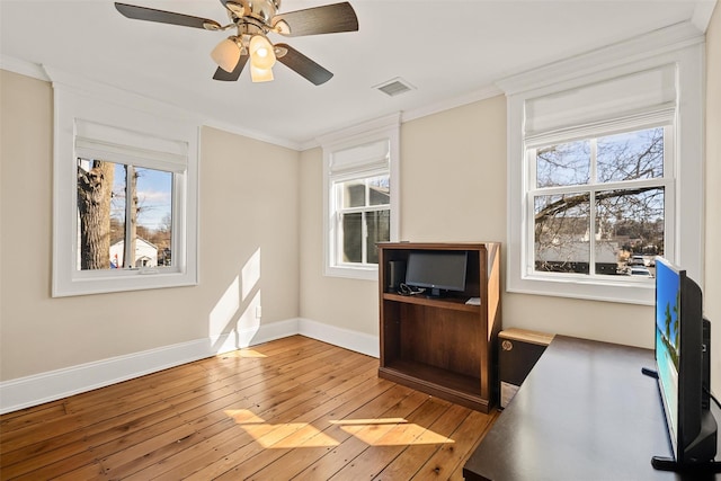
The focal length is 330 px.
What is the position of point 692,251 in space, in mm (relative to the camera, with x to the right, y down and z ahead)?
(1998, 68, 1979)

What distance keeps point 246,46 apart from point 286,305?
3305 mm

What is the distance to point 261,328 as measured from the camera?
4.13m

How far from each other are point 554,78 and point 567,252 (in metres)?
1.34

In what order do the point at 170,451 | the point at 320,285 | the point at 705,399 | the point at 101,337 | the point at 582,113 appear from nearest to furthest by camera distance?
the point at 705,399
the point at 170,451
the point at 582,113
the point at 101,337
the point at 320,285

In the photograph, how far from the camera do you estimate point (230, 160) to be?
3840 millimetres

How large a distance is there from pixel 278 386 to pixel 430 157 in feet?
8.40

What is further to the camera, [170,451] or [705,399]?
[170,451]

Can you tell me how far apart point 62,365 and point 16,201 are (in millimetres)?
1364

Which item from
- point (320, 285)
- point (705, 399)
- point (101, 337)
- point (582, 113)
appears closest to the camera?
point (705, 399)

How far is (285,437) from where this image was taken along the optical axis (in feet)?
7.08

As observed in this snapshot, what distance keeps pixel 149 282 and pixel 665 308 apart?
3.75 meters

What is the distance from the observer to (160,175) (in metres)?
3.39

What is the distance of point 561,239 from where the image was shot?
8.48 ft

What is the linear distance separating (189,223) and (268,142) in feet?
4.72

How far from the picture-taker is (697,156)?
1973mm

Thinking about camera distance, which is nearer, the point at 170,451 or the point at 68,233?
the point at 170,451

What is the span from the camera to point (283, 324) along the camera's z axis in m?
4.37

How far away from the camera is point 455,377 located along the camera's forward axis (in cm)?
285

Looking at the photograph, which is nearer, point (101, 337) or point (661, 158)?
point (661, 158)

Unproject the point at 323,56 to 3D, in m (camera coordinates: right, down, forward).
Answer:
(-0.27, -1.34, 2.41)

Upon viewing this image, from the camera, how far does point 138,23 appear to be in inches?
80.7

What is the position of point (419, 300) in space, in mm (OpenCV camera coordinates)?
(517, 522, 2871)
